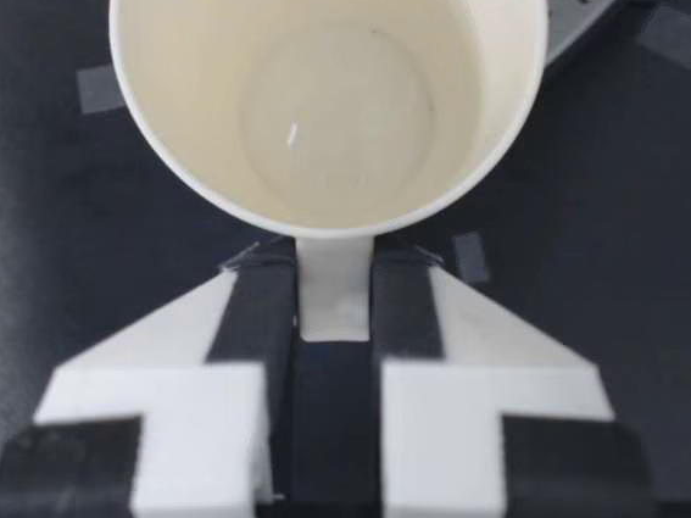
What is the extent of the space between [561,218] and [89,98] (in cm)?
19.5

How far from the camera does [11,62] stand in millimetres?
322

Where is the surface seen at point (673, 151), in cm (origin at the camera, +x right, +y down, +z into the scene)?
(12.4, -4.1, 29.7)

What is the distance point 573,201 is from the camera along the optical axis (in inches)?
11.69

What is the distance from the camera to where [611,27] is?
30.3 cm

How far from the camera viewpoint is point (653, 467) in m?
0.28

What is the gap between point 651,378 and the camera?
11.27 inches

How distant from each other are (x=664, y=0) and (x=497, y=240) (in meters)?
0.11

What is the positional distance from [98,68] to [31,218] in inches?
2.67

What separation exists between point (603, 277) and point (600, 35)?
9.4cm

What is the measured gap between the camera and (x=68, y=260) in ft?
1.01

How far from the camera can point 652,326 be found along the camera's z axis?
0.29m

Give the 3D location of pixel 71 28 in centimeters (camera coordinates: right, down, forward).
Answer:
(-11.5, -9.7, 32.2)

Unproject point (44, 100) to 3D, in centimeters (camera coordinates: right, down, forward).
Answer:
(-12.5, -6.6, 31.9)

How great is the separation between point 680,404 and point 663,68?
127 millimetres

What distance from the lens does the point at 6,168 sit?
31.6 centimetres

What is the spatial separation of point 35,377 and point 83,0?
15.8 centimetres

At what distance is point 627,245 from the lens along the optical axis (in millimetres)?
293
